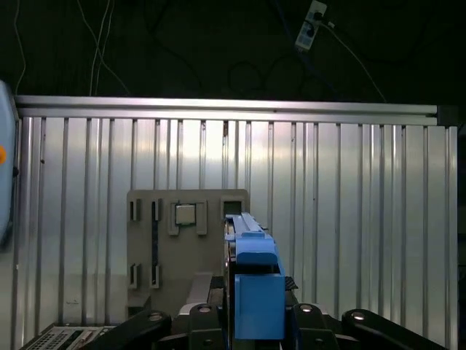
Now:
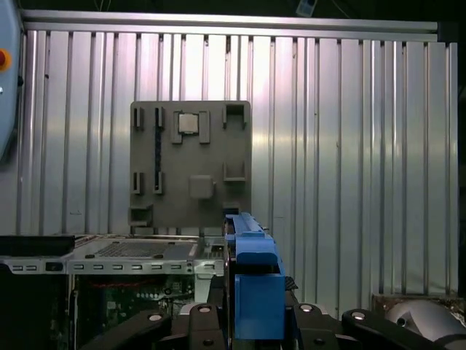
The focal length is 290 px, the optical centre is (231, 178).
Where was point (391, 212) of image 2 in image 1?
[390, 298]
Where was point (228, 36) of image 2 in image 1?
[225, 121]
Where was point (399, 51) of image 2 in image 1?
[398, 134]
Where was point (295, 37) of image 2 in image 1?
[293, 122]
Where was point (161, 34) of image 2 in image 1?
[157, 120]
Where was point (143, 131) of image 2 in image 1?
[139, 222]
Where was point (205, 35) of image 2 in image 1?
[202, 120]
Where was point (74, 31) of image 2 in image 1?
[69, 117]
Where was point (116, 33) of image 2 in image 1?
[111, 118]
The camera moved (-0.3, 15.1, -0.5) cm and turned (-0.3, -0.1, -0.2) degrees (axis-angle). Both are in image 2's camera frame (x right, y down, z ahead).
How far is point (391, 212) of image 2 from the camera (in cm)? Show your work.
Same point in image 1: (390, 298)
Lens distortion: small
Without the rotation = (390, 298) rotated by (0.3, 0.1, 0.2) degrees = (390, 297)
Disparity in y = 297 - 212 = 85 px
Pixels from centre = 297 - 178 = 119 px
Depth = (focal length · move down - pixels from centre · move ahead) / disparity = (290 · 15.1 - 119 · (-0.5)) / 85 = (4379 - (-59.5)) / 85 = 4438.5 / 85 = 52.2 cm
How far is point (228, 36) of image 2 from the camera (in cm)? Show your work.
Same point in image 1: (225, 121)
Lens distortion: small
Without the rotation = (225, 121) rotated by (0.3, 0.1, 0.2) degrees = (226, 119)
Disparity in y = 119 - 36 = 83 px
Pixels from centre = 119 - 178 = -59 px
Depth = (focal length · move down - pixels from centre · move ahead) / disparity = (290 · 15.1 - (-59) · (-0.5)) / 83 = (4379 - 29.5) / 83 = 4349.5 / 83 = 52.4 cm
